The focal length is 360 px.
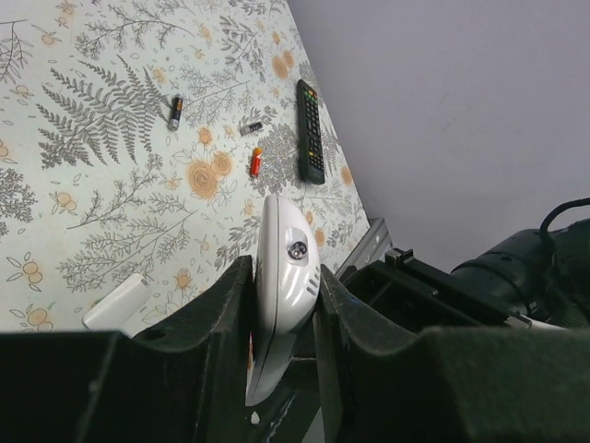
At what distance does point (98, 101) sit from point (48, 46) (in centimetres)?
5.5

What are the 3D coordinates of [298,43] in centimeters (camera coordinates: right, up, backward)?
(1.9, 32.9, -65.4)

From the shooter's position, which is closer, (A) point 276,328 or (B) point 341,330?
(B) point 341,330

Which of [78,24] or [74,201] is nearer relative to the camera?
[74,201]

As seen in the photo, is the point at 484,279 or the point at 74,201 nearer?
the point at 484,279

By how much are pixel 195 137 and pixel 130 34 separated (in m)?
0.12

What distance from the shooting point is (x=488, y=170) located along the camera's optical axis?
65.2 cm

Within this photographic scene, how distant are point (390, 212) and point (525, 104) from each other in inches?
12.30

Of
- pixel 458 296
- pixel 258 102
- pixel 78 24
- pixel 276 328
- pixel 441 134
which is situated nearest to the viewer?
pixel 276 328

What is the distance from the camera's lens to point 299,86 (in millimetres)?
616

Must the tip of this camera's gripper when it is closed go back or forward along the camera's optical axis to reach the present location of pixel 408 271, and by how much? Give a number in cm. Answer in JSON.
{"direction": "forward", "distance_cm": 7.7}

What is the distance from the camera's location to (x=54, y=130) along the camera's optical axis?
0.30m

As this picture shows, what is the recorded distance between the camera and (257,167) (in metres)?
0.48

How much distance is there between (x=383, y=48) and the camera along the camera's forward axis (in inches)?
25.59

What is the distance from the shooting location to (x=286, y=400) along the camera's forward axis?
1.521 ft

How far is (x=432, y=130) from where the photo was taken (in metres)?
0.67

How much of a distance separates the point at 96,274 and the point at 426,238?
65.5cm

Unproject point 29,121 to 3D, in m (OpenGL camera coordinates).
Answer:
(-0.205, 0.082, -0.284)

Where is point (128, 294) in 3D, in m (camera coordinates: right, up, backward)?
(-0.140, -0.061, -0.316)

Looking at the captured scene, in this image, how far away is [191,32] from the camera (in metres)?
0.44

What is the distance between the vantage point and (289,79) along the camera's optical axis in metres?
0.61

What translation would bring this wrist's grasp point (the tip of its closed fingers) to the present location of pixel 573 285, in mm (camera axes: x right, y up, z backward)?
(170, -18, -61)

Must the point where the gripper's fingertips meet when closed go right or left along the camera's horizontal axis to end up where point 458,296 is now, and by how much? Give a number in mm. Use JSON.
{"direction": "right", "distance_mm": 96}

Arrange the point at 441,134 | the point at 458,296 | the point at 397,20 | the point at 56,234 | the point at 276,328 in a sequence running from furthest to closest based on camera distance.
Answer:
the point at 441,134 → the point at 397,20 → the point at 56,234 → the point at 458,296 → the point at 276,328

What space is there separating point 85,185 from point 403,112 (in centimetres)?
56.9

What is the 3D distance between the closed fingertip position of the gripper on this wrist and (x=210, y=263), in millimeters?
270

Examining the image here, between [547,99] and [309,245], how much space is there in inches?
25.33
